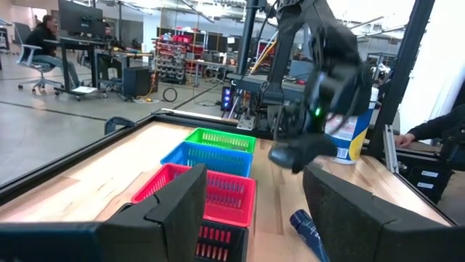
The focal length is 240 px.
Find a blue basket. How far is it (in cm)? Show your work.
Location: (223, 160)
Endpoints: (170, 152), (250, 165)
Size in pixels = √((250 - 170)² + (165 - 152)²) = 81 px
True size ≈ 14.1 cm
Distance from the camera = focal length · true size / size in pixels = 240 · 14.1 / 81 = 41.8 cm
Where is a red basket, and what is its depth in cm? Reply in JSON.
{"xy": [229, 188], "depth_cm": 36.8}
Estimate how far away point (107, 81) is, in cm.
314.4
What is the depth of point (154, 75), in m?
3.465
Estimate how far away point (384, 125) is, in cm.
62.5
